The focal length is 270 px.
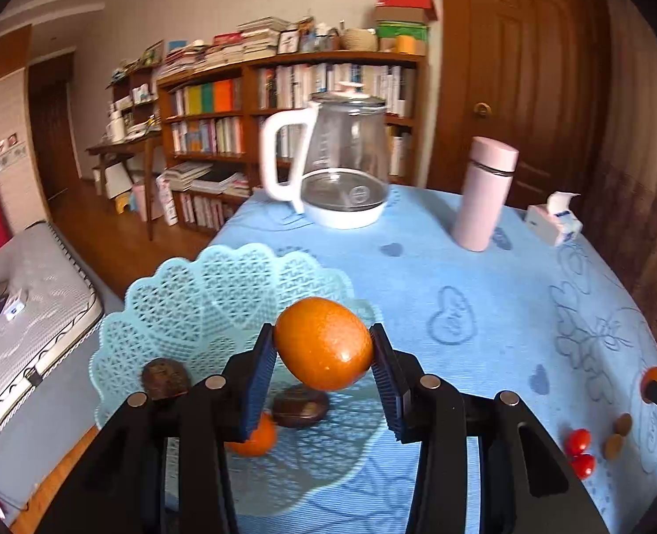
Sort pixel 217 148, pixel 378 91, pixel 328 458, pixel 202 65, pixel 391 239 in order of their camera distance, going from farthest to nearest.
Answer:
pixel 217 148 → pixel 202 65 → pixel 378 91 → pixel 391 239 → pixel 328 458

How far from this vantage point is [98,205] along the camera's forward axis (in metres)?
2.277

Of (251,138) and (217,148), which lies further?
(217,148)

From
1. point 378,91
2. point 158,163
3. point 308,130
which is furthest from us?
point 158,163

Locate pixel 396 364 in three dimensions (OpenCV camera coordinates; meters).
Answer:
(0.024, 0.034, 0.088)

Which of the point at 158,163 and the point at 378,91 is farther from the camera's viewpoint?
the point at 158,163

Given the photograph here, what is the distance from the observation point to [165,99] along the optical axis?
4.301 feet

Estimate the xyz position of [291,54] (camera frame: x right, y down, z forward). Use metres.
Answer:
(-0.149, -0.904, 0.889)

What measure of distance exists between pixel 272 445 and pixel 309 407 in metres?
0.036

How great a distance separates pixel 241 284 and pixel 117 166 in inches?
116.25

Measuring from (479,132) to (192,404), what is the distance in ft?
4.245

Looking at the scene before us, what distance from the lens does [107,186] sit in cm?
201.6

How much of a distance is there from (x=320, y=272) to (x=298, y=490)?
0.168 meters

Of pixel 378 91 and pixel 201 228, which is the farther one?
pixel 201 228

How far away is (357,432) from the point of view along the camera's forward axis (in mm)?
143

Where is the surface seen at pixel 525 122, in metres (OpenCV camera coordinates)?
(0.856, -0.616, 0.816)

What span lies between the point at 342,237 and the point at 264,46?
1.122 m

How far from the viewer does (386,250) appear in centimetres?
34.7

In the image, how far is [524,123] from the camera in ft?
2.691

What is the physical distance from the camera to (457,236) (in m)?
0.375

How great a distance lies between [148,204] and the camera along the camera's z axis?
158.8 centimetres

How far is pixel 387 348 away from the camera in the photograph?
98 mm

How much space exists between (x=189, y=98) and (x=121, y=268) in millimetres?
1202
